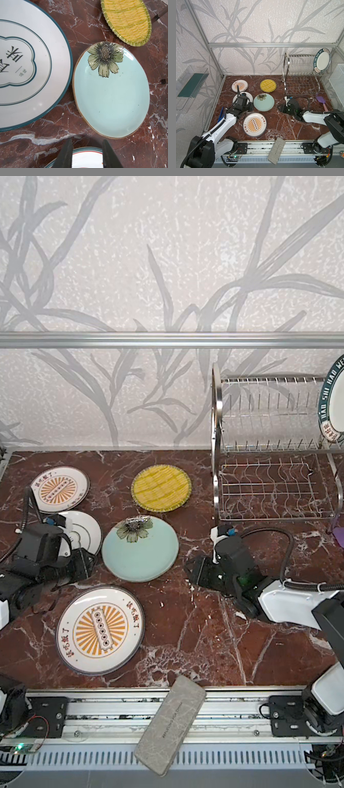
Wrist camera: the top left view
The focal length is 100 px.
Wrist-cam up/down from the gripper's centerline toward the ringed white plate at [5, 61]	up
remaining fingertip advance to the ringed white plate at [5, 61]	4 in
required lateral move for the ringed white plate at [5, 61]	left
